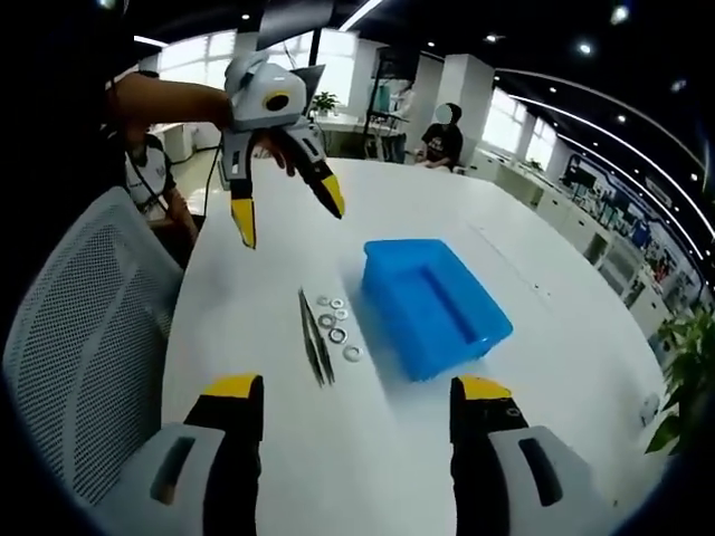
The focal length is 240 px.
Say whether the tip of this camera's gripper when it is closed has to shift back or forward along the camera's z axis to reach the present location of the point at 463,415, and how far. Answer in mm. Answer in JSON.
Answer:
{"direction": "back", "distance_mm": 56}

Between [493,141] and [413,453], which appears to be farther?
[493,141]

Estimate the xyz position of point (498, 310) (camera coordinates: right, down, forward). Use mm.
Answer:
(155, 42, 230)

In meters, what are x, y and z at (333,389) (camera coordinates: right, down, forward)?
(-0.024, 0.104, 0.194)

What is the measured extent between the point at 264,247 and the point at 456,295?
0.920ft

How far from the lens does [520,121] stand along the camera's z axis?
355.0 centimetres

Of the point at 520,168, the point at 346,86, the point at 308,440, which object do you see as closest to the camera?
the point at 308,440

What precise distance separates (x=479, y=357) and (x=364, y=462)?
0.578 ft

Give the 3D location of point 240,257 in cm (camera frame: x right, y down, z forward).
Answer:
(-16.9, -2.3, 30.4)

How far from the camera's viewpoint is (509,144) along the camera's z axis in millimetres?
3882

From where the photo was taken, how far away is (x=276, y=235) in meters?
0.359

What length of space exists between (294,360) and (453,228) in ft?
1.406

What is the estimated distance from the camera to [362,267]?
33.1 cm

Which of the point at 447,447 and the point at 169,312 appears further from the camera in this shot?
the point at 169,312

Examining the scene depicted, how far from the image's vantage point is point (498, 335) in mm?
202

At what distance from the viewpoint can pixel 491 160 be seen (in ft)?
8.658

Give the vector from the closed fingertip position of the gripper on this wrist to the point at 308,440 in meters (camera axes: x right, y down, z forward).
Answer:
(-0.046, 0.074, 0.028)

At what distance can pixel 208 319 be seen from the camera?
0.218m

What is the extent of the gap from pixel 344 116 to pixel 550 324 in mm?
3124

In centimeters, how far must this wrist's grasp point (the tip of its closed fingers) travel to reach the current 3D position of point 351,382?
8.7

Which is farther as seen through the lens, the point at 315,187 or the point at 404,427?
the point at 315,187

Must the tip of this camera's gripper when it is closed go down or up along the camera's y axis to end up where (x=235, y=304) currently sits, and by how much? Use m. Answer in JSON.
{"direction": "up", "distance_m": 0.026}

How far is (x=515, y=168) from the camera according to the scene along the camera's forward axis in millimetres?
2467

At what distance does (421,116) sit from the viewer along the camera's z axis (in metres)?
3.738

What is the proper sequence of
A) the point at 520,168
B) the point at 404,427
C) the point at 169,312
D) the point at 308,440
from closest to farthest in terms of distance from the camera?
the point at 308,440, the point at 404,427, the point at 169,312, the point at 520,168

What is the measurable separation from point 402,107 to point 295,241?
198.6 centimetres

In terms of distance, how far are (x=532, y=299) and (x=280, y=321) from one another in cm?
41.1
